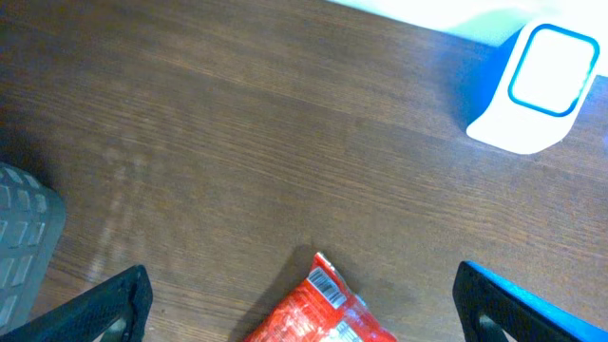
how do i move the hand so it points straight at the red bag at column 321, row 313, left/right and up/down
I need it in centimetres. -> The end effector points straight at the red bag at column 321, row 313 after shifting 1.6 cm right and 18.2 cm down.
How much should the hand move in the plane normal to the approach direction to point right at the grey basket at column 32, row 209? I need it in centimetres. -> In the gripper's frame, pointing the fingers straight at the grey basket at column 32, row 209 calls for a shift of 25.5 cm left and 8.5 cm down.
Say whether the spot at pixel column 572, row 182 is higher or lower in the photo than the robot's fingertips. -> The spot at pixel column 572, row 182 is higher in the photo.
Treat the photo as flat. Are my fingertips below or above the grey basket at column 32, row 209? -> In the photo, the fingertips are below the grey basket at column 32, row 209.
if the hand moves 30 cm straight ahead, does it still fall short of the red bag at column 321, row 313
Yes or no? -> No
